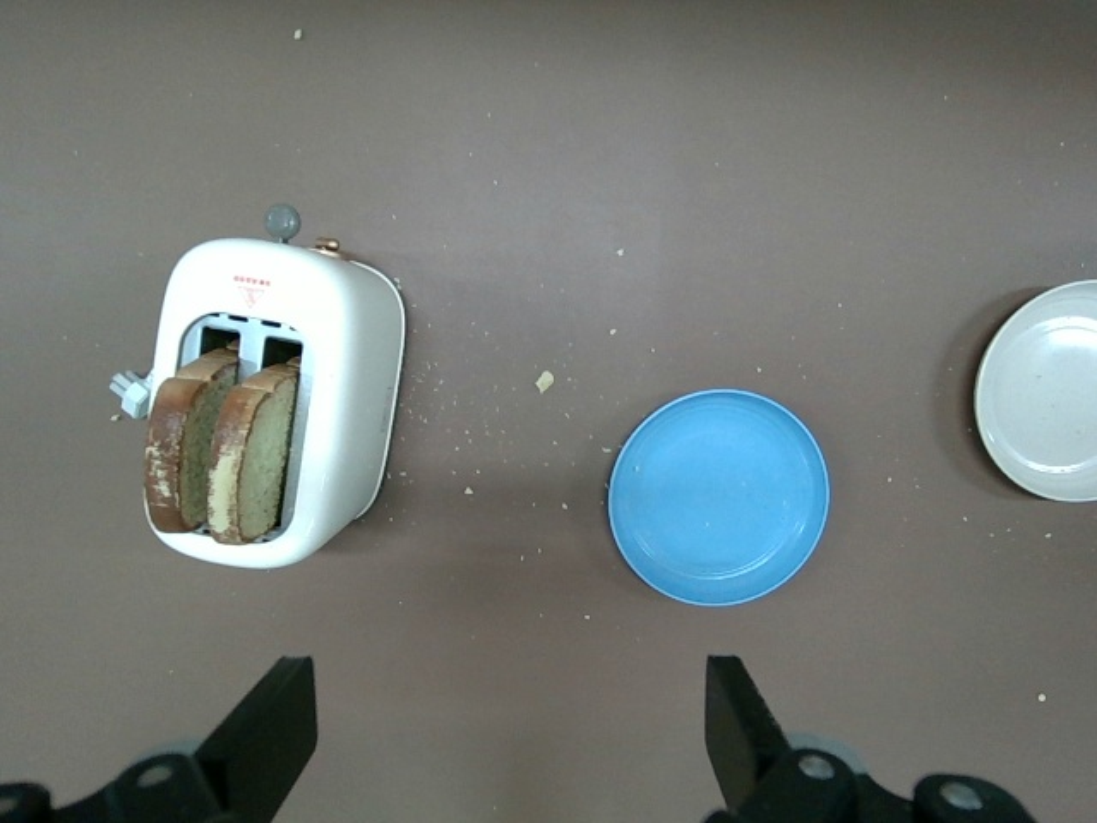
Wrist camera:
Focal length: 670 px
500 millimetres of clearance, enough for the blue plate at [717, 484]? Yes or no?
Yes.
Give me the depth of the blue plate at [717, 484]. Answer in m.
0.609
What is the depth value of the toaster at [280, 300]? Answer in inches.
16.8
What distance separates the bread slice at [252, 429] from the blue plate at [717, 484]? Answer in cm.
39.8
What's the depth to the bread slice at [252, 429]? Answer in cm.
38.5
